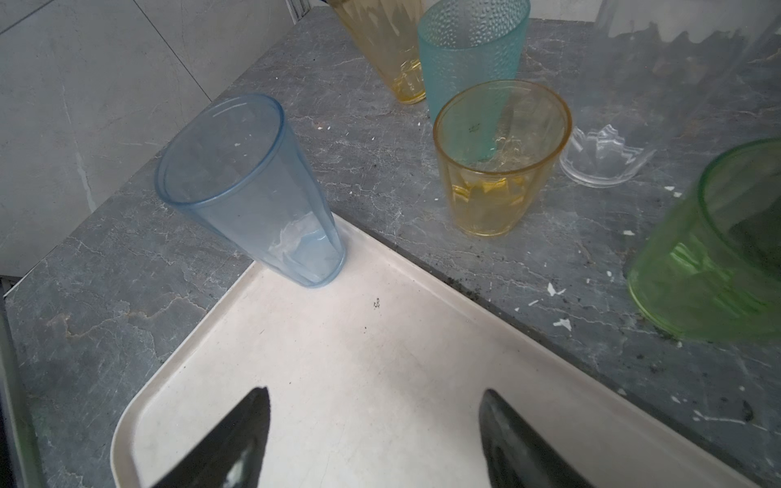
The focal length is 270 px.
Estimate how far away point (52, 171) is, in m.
0.44
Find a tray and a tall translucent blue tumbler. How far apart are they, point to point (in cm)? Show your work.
Tray: pixel (375, 354), depth ≈ 21.9 cm
Tall translucent blue tumbler: pixel (258, 202), depth ≈ 14.8 cm
Difference across the image ≈ 12.2 cm
Depth difference = 21.9 − 14.8 = 7.1 cm
Straight-line distance = √(difference across the image² + depth difference²) = √(12.2² + 7.1²) = 14.1 cm
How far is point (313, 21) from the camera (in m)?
0.54
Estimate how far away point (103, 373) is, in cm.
28.3
